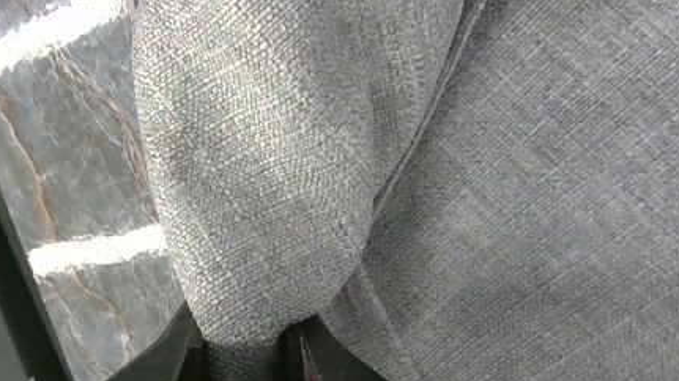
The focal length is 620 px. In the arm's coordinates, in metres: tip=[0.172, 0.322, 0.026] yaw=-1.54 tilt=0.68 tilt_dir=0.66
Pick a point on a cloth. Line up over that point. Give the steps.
Cloth: at (451, 82)
Spot straight below the gripper: (274, 287)
Error right in the picture ≈ 0.040 m
Error up in the picture ≈ 0.055 m
Picture right, in the arm's axes = (cos(yaw), sin(yaw)) = (cos(-1.54), sin(-1.54)) = (0.031, -1.000)
Picture up, in the arm's axes = (-sin(yaw), cos(yaw)) = (1.000, 0.031)
Move = error right · picture right + error up · picture up = 0.040 · (0.031, -1.000) + 0.055 · (1.000, 0.031) = (0.056, -0.038) m
New position = tip + move = (0.172, 0.322) + (0.056, -0.038) = (0.228, 0.284) m
Length of the move = √(0.056² + (-0.038)²) = 0.068 m
Lined up before the move (within 0.02 m)? 0.068 ≥ 0.02, so no
